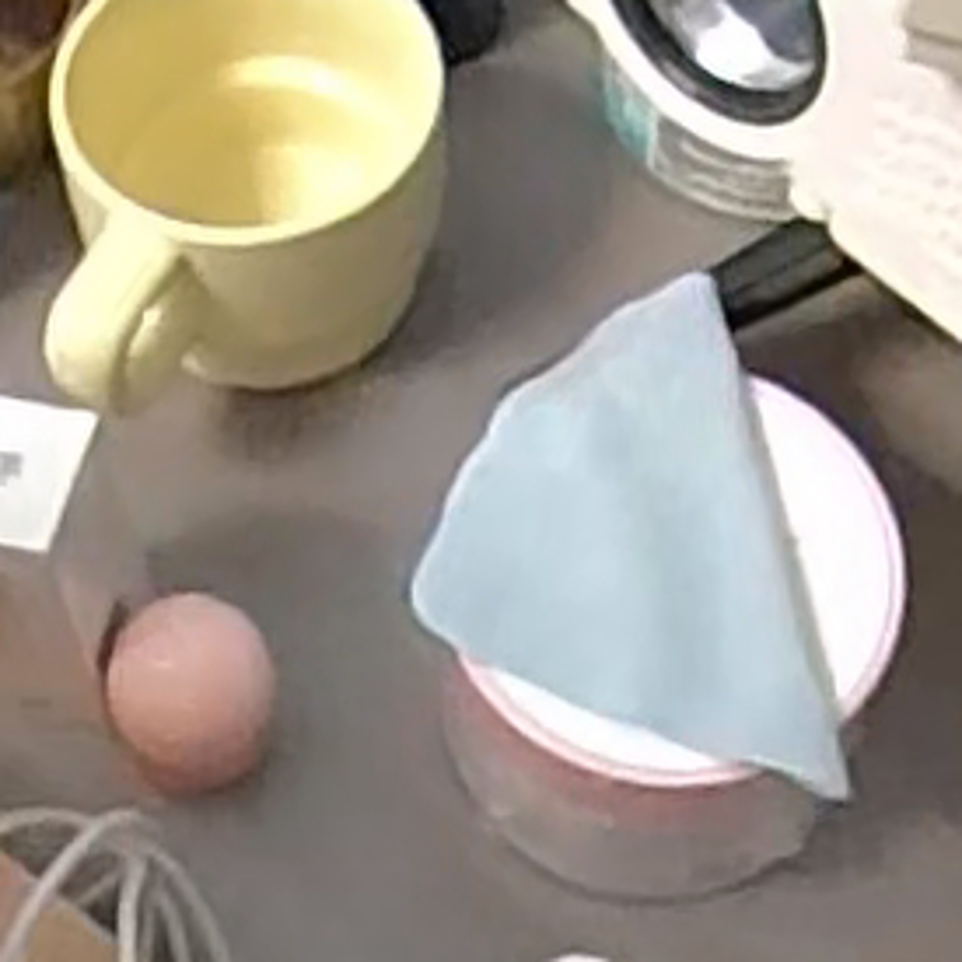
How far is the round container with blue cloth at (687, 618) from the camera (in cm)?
45.2
